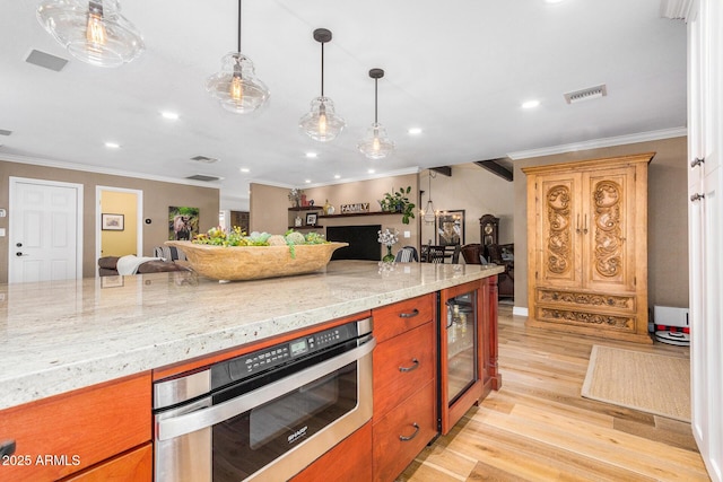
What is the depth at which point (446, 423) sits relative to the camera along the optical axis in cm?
177

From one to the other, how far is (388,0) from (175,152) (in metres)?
4.30

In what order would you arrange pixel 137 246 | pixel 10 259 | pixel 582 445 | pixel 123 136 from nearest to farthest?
1. pixel 582 445
2. pixel 123 136
3. pixel 10 259
4. pixel 137 246

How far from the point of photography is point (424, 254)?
26.2 ft

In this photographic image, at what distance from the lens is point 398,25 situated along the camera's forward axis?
203 cm

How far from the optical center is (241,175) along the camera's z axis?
6.72 metres

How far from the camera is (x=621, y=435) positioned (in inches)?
75.3

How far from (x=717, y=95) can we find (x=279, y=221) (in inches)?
287

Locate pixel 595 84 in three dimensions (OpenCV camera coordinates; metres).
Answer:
(1.90, -1.27, 2.76)

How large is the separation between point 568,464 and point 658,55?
8.74 feet

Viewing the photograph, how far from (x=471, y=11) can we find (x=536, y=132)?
2.52m

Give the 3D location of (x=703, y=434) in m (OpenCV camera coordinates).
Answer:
(1.63, 0.92, 1.62)

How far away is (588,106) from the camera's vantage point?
322 cm

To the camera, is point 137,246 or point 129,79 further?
point 137,246

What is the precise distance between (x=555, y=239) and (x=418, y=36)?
10.3 feet

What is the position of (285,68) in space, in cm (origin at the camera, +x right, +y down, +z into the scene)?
(-57, -130, 255)

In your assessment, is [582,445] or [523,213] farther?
[523,213]

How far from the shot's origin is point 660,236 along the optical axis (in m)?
3.98

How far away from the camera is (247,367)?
83 cm

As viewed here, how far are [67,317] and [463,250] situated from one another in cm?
657

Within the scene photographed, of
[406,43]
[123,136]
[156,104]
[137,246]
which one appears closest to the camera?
[406,43]

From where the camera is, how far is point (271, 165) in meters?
5.86

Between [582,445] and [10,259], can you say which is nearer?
[582,445]
